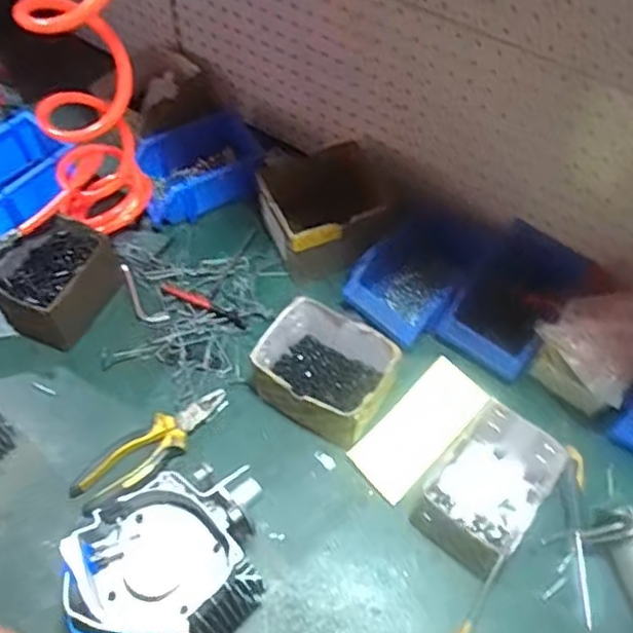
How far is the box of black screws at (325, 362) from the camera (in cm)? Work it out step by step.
Edges: (264, 332), (381, 404)
Actual size across the view ≈ 16.6 cm
Apparent size = √((381 − 264)² + (404 − 332)²) = 137 px
Focal length ≈ 660 px
Distance = focal length × actual size / apparent size = 660 × 16.6 / 137 = 80.0 cm
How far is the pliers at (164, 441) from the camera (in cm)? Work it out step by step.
Edges: (83, 508), (225, 393)
Actual size across the view ≈ 21.6 cm
Apparent size = √((225 − 83)² + (508 − 393)²) = 183 px
Distance = focal length × actual size / apparent size = 660 × 21.6 / 183 = 77.9 cm
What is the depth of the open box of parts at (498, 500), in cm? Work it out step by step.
Edges: (530, 422), (444, 551)
Actual size across the view ≈ 17.0 cm
Apparent size = √((530 − 444)² + (551 − 422)²) = 155 px
Distance = focal length × actual size / apparent size = 660 × 17.0 / 155 = 72.4 cm
